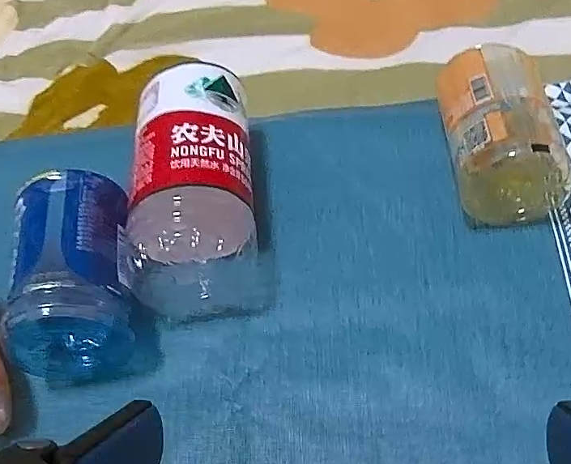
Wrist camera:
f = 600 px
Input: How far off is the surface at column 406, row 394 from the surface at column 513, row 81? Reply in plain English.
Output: The straight-line distance between the surface at column 513, row 81 and the surface at column 406, row 394 is 162mm.
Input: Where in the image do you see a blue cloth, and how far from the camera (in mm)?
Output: column 382, row 333, 279mm
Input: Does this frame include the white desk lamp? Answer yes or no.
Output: No.
